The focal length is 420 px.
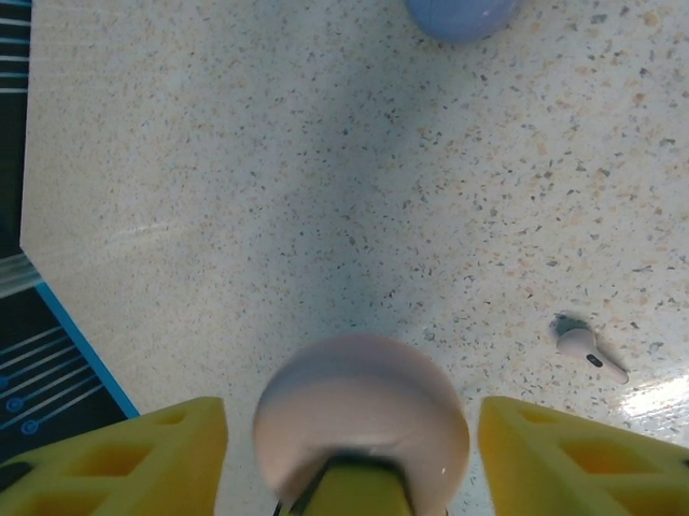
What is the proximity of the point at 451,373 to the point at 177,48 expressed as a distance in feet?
0.90

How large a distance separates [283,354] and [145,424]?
0.26 metres

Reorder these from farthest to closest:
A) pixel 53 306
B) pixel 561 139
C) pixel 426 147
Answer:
pixel 53 306
pixel 426 147
pixel 561 139

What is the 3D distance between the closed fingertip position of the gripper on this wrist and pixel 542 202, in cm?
14.0

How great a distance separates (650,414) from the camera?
190 millimetres

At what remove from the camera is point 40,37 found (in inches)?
14.64

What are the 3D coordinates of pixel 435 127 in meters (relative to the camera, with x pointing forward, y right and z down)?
(0.201, 0.043, -0.065)

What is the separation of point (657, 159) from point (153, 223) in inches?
14.10

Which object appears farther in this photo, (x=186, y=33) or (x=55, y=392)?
(x=55, y=392)

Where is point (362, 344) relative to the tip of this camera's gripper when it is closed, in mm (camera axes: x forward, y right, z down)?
(3, 2, -16)

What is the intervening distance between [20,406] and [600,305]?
678mm

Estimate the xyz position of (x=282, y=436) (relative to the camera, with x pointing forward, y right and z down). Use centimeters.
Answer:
(9.5, -1.4, 3.9)

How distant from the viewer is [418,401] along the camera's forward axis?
0.290ft

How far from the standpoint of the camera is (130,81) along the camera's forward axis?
0.32 meters

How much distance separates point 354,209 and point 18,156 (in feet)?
1.50

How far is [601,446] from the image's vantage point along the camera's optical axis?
0.232 ft

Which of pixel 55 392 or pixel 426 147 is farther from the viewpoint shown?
pixel 55 392

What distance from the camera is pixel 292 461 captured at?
95 mm

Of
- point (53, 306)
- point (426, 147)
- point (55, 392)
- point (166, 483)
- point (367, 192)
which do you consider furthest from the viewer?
point (53, 306)

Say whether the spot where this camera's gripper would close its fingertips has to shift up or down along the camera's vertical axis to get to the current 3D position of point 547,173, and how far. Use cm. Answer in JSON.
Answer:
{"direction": "up", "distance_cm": 7.3}

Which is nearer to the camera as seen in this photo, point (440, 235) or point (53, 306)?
point (440, 235)

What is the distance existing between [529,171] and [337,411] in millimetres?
144

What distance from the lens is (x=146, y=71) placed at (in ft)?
1.00

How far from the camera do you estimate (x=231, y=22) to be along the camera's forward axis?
9.73 inches

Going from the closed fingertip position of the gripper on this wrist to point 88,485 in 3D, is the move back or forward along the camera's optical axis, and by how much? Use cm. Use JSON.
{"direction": "back", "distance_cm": 3.4}

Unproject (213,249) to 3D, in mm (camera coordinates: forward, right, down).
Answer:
(335, -105, -10)

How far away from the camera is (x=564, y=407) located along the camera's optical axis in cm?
21.3
